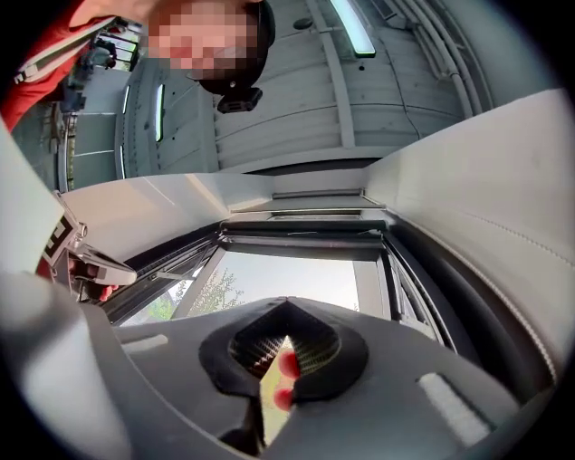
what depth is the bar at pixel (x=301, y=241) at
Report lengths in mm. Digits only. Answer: 478
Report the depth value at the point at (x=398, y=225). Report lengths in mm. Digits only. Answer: 349
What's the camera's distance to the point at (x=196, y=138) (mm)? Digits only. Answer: 1702
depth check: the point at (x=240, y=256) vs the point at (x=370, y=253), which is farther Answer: point at (x=240, y=256)
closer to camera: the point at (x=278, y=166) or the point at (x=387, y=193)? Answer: point at (x=387, y=193)
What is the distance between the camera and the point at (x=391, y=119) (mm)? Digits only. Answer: 935
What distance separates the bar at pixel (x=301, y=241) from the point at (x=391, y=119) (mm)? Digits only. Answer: 1540
